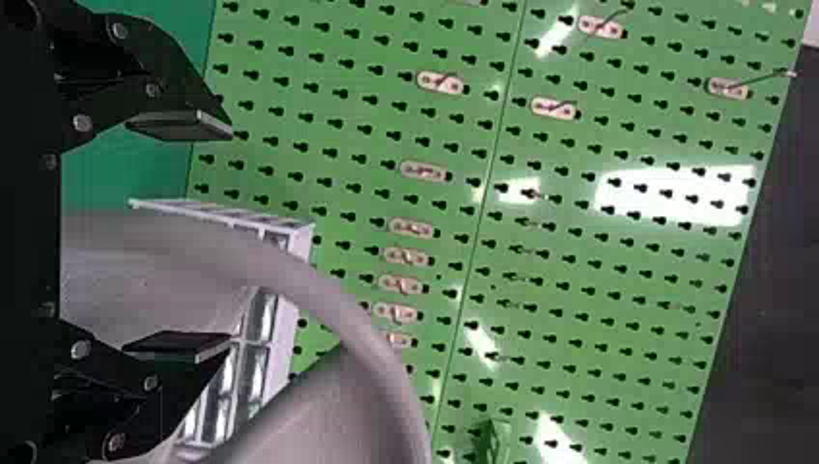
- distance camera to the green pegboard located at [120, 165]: 50.8 cm
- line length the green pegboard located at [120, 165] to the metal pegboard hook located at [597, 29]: 74.0 cm
